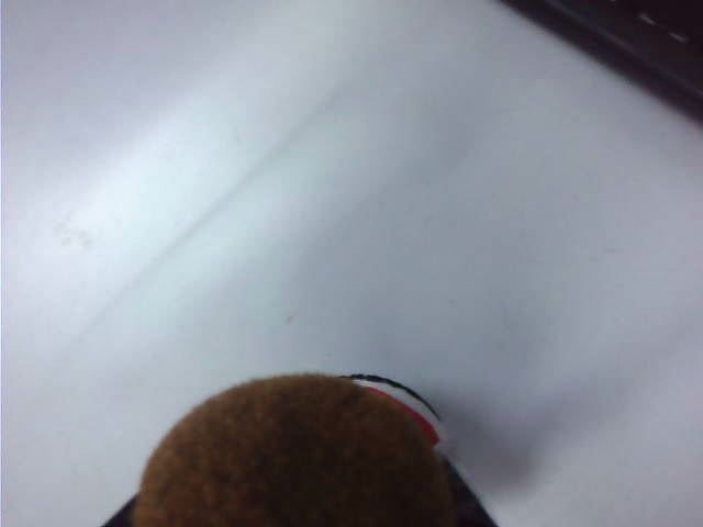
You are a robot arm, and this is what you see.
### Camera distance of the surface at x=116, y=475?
The depth is 18.6 cm.

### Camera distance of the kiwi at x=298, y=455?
The depth is 6.7 cm.

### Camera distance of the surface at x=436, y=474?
The depth is 7.1 cm.

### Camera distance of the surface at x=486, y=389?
The depth is 17.0 cm.

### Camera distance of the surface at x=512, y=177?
The depth is 17.5 cm.

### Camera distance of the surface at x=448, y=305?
The depth is 17.4 cm.

